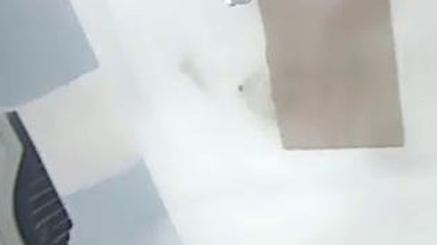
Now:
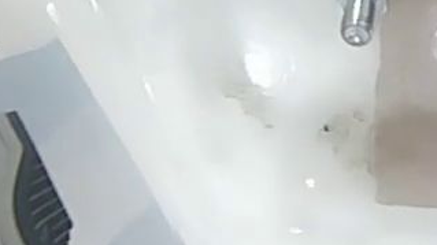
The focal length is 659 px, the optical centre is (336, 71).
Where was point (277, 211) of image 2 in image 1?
[222, 163]
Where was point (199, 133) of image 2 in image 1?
[168, 102]
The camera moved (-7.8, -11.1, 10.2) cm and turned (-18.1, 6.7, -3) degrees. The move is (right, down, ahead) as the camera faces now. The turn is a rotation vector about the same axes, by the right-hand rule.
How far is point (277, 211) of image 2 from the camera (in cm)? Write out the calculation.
Same point in image 1: (222, 163)
Lens distortion: small
Without the rotation = (222, 163) rotated by (18.1, -6.7, 3) degrees = (140, -56)
Disparity in y = -56 - 211 = -267 px
Pixels from centre = -56 - 71 = -127 px
Depth = (focal length * move down - pixels from centre * move ahead) / disparity = (659 * (-11.1) - (-127) * 10.2) / (-267) = (-7314.9 - (-1295.4)) / (-267) = -6019.5 / (-267) = 22.5 cm
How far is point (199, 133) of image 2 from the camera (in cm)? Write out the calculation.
Same point in image 1: (168, 102)
Lens distortion: small
Without the rotation = (168, 102) rotated by (18.1, -6.7, 3) degrees = (78, -126)
Disparity in y = -126 - 133 = -259 px
Pixels from centre = -126 - 71 = -197 px
Depth = (focal length * move down - pixels from centre * move ahead) / disparity = (659 * (-11.1) - (-197) * 10.2) / (-259) = (-7314.9 - (-2009.4)) / (-259) = -5305.5 / (-259) = 20.5 cm
